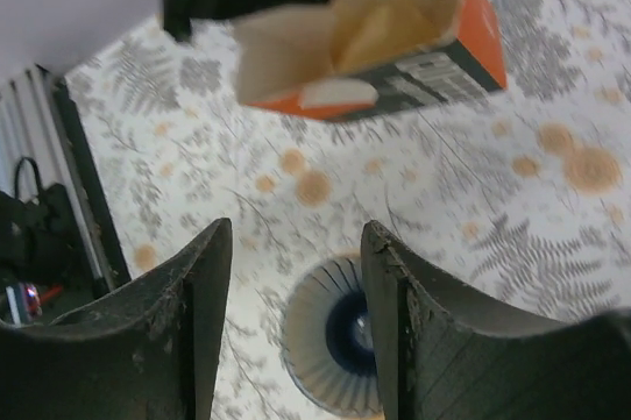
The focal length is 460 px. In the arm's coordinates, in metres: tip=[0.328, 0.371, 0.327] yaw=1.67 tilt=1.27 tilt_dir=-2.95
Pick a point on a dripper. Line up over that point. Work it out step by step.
Dripper: pixel (339, 343)
Where the gripper would land: (386, 311)
Gap right in the image ≈ -0.027 m
Gap up in the image ≈ -0.030 m
Image right, in the arm's axes = (cos(yaw), sin(yaw)) = (cos(1.67), sin(1.67)) = (-0.099, 0.995)
Image up, in the arm's axes = (-sin(yaw), cos(yaw)) = (-0.995, -0.099)
Move = gap right * image right + gap up * image up = -0.027 * (-0.099, 0.995) + (-0.030) * (-0.995, -0.099) = (0.033, -0.024) m
New position = tip + move = (0.328, 0.371) + (0.033, -0.024) = (0.361, 0.347) m
Distance to move = sqrt(0.033^2 + (-0.024)^2) = 0.041 m
Lined up before the move (within 0.02 m)? 0.041 >= 0.02, so no
